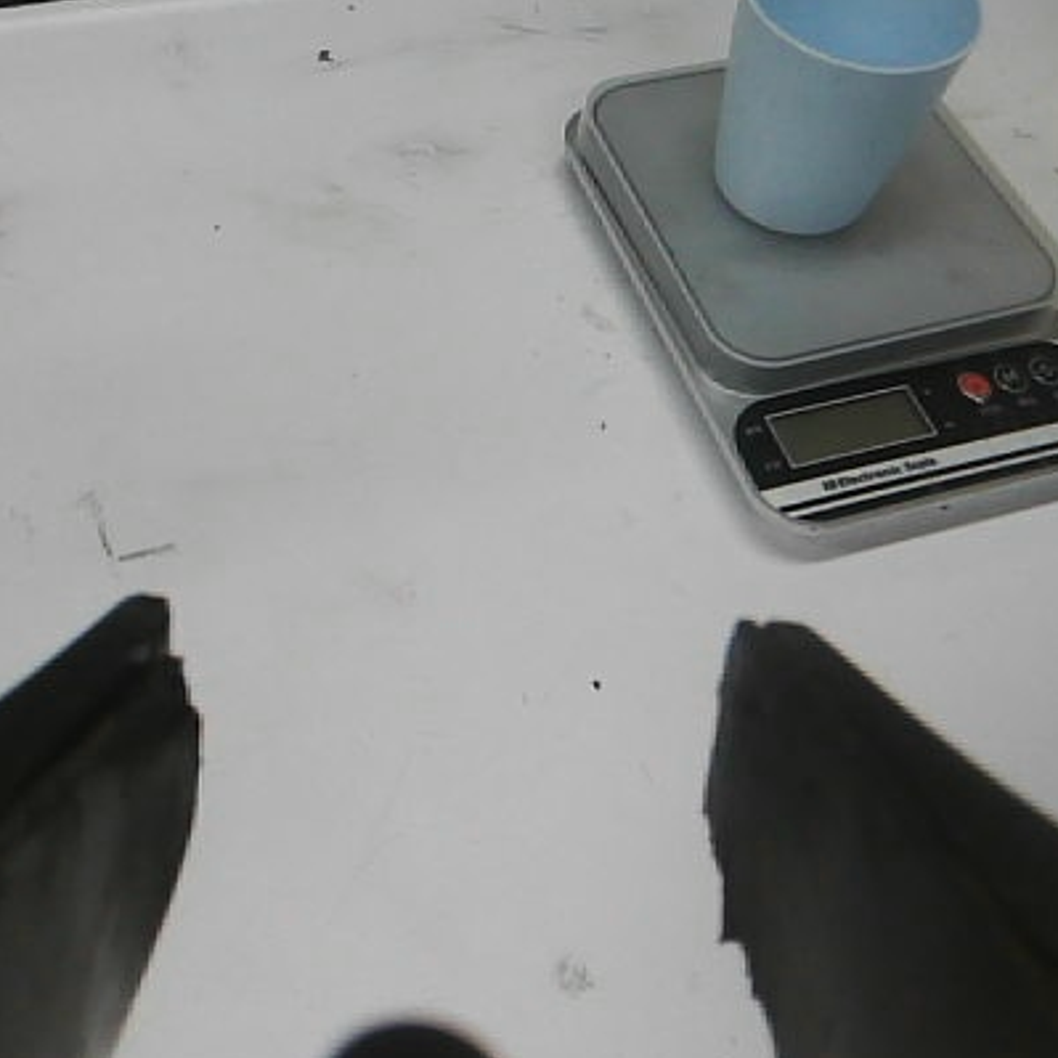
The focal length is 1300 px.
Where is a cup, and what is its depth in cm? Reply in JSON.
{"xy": [860, 19], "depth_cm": 44.3}
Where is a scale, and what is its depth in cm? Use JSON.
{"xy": [894, 380], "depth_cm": 44.0}
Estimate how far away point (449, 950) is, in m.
0.34
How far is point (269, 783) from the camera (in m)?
0.36
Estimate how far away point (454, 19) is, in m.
0.58
